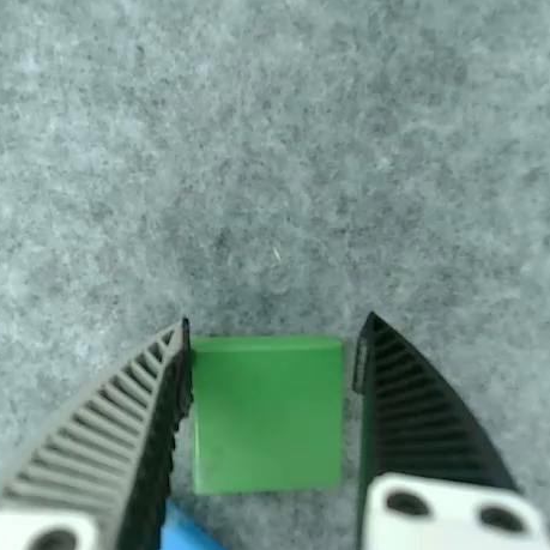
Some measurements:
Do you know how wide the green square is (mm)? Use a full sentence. The width of the green square is 34 millimetres.
